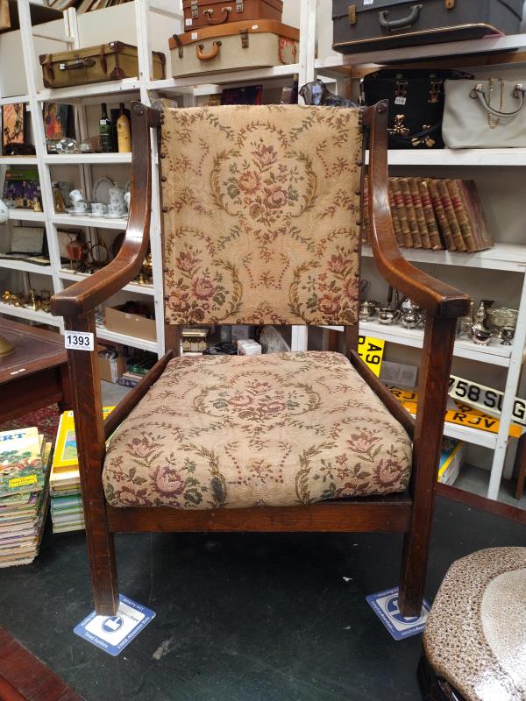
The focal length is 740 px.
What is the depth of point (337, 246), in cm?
202.2
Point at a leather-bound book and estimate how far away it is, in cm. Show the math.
Position in the image: (430, 215)
Endpoints: (421, 178), (438, 250)
Size in pixels = √((438 − 421)² + (250 − 178)²) = 74 px
Real size ≈ 25.4 cm
Distance = focal length × real size ÷ size in pixels = 740 × 25.4 ÷ 74 = 254.0 cm
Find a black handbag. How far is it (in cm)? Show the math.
Position in the image: (411, 103)
Endpoints: (380, 70), (443, 147)
Size in pixels = √((443 − 380)² + (147 − 70)²) = 99 px
Real size ≈ 33.0 cm
Distance = focal length × real size ÷ size in pixels = 740 × 33.0 ÷ 99 = 246.7 cm
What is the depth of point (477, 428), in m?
2.608
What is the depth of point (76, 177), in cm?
398.2
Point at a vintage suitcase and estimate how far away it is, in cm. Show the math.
Position in the image: (233, 47)
Endpoints: (171, 55), (298, 39)
Size in pixels = √((298 − 171)² + (55 − 39)²) = 128 px
Real size ≈ 46.7 cm
Distance = focal length × real size ÷ size in pixels = 740 × 46.7 ÷ 128 = 270.0 cm
